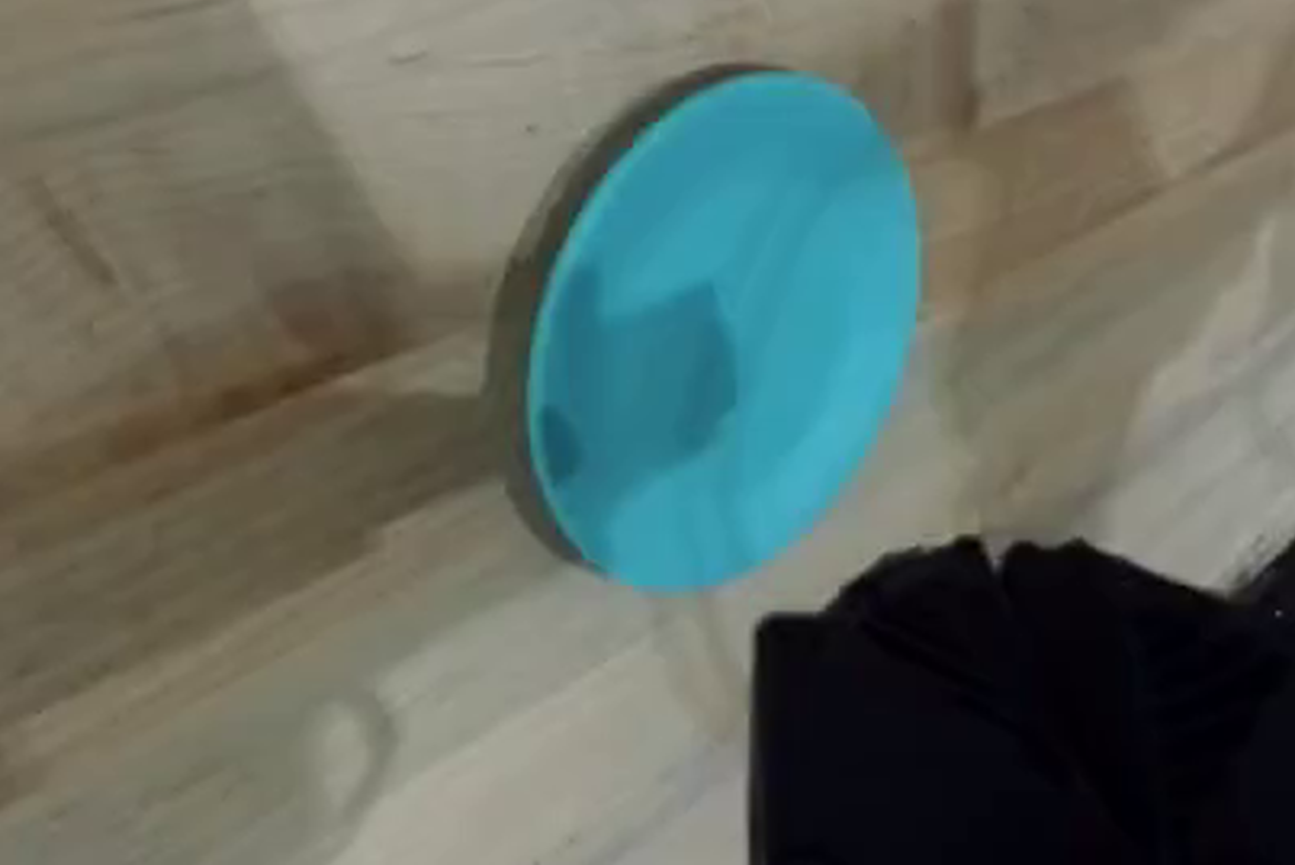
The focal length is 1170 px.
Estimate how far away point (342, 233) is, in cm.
19.0
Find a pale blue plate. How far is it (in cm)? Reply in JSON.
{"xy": [724, 319], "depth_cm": 25.3}
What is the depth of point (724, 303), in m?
0.251
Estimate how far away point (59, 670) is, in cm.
18.4
